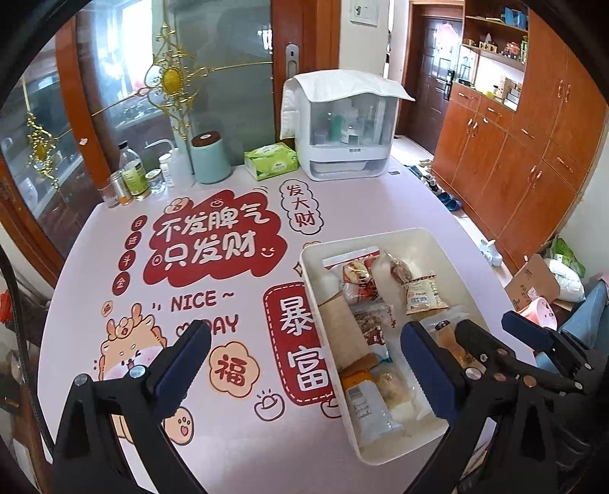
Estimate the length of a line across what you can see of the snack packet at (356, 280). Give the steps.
True size ≈ 7.8 cm
Opposite edges: (350, 252), (362, 302)
Size in pixels = √((362 - 350)² + (302 - 252)²) = 51 px
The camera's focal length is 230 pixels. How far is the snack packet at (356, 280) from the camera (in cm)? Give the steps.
Distance from the camera = focal length · true size / size in pixels = 230 · 7.8 / 51 = 35.2 cm
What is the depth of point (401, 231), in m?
0.355
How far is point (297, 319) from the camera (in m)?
0.353
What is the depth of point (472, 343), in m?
0.103
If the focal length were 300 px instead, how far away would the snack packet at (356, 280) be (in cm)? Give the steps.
Distance from the camera = focal length · true size / size in pixels = 300 · 7.8 / 51 = 45.9 cm
